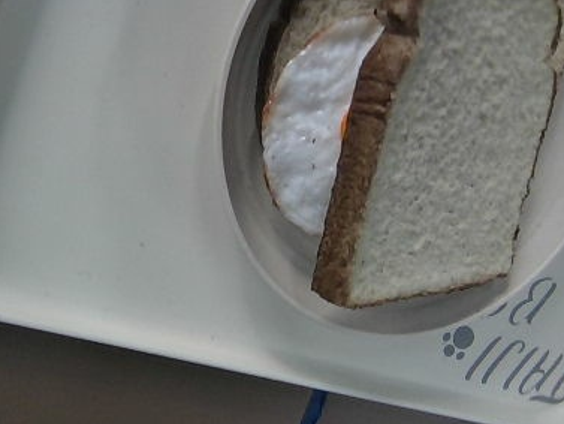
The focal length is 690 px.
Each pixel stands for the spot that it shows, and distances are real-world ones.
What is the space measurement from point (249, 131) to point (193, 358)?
109 mm

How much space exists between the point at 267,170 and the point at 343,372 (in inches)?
5.37

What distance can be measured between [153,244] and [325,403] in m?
0.14

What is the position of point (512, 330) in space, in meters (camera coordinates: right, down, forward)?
(0.128, 0.066, 0.401)

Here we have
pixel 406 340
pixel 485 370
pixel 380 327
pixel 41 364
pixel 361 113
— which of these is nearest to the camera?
pixel 361 113

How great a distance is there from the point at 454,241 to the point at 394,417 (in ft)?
0.46

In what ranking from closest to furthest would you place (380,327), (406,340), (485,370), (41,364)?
(41,364)
(380,327)
(406,340)
(485,370)

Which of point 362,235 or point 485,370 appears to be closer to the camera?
point 362,235

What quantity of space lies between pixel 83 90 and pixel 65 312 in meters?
0.09

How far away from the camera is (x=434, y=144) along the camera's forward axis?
27.0cm

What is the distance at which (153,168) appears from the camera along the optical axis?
0.28 metres

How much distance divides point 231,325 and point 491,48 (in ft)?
0.53

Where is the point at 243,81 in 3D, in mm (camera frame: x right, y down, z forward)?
(-15, -51, 270)

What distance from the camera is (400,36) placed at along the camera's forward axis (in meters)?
0.25

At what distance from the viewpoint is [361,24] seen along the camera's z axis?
255 millimetres

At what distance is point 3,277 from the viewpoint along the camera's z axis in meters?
0.27

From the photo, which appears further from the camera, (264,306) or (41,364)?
(264,306)

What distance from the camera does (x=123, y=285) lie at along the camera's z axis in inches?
11.43

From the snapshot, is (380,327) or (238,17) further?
(380,327)

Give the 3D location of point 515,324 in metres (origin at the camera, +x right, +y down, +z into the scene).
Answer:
(0.129, 0.062, 0.400)

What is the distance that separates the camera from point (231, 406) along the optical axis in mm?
338

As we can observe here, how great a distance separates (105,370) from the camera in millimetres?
301

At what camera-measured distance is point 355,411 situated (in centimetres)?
37.4
